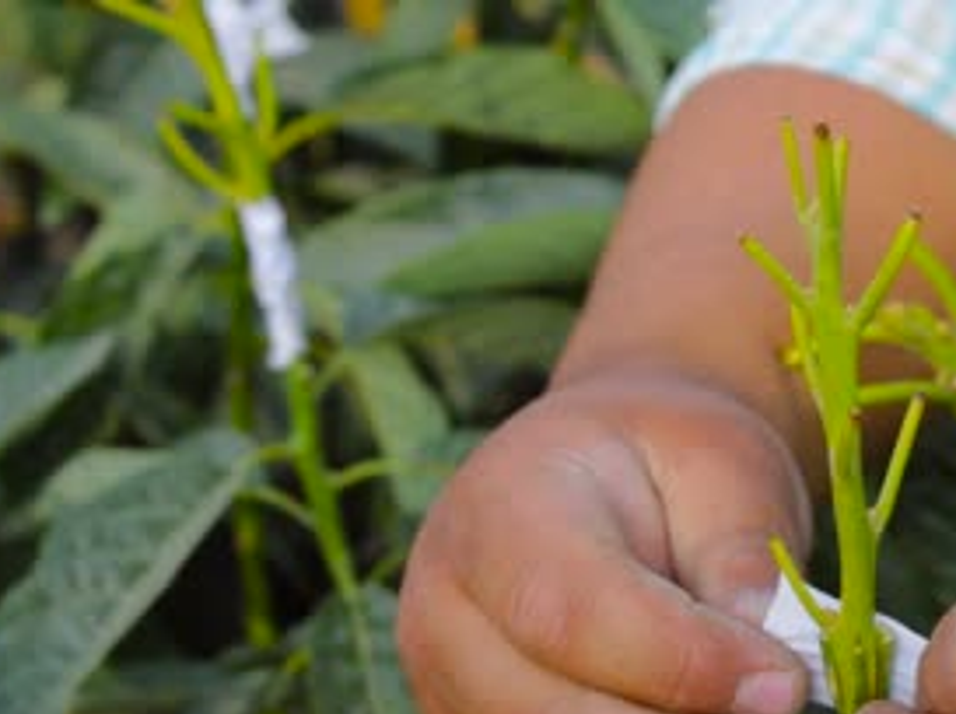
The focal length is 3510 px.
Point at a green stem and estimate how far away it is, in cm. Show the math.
Pixel: (246, 425)
Opposite edges: (232, 229), (257, 649)
Size in pixels = √((257 - 232)² + (649 - 229)²) = 421 px
Physical size ≈ 11.4 cm
Depth = focal length · physical size / size in pixels = 3510 · 11.4 / 421 = 95.0 cm
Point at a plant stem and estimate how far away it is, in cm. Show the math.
Pixel: (320, 481)
Opposite edges: (292, 365), (351, 603)
Size in pixels = √((351 - 292)² + (603 - 365)²) = 245 px
Physical size ≈ 6.2 cm
Depth = focal length · physical size / size in pixels = 3510 · 6.2 / 245 = 88.8 cm
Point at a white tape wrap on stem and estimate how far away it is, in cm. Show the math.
Pixel: (274, 281)
Opposite edges: (260, 201), (288, 365)
Size in pixels = √((288 - 260)² + (365 - 201)²) = 166 px
Physical size ≈ 4.2 cm
Depth = focal length · physical size / size in pixels = 3510 · 4.2 / 166 = 88.8 cm
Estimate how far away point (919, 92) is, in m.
0.895
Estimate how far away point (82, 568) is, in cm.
85.7
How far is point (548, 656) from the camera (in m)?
0.730
